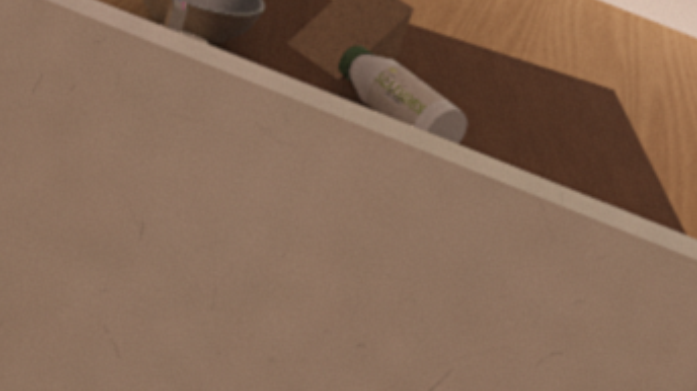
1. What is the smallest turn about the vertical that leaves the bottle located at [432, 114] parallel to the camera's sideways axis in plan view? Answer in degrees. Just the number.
53
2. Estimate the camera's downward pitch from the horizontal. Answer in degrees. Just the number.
24
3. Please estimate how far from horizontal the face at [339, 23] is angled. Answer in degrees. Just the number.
46
